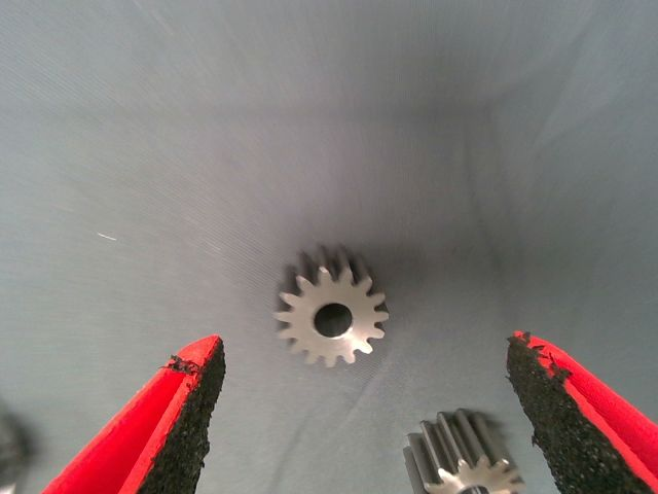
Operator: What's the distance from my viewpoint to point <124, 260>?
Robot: 15.4 cm.
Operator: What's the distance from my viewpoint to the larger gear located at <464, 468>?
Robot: 17.9 cm.
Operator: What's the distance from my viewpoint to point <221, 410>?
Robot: 18.6 cm.
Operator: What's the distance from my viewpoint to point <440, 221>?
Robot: 16.4 cm.
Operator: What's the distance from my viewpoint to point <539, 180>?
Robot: 16.3 cm.
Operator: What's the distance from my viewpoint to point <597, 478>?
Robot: 6.6 cm.
